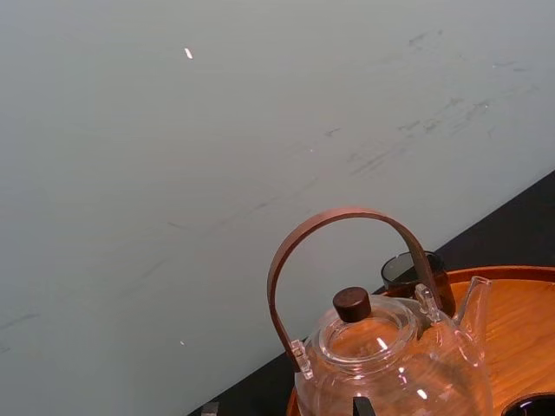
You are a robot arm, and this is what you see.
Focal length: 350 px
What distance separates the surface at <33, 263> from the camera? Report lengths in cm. 35.2
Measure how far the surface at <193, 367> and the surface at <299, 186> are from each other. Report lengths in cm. 26.0
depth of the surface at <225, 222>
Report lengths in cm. 40.3
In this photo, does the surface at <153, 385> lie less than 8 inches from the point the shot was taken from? no
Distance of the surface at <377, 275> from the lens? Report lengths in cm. 48.4
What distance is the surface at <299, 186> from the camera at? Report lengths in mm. 424
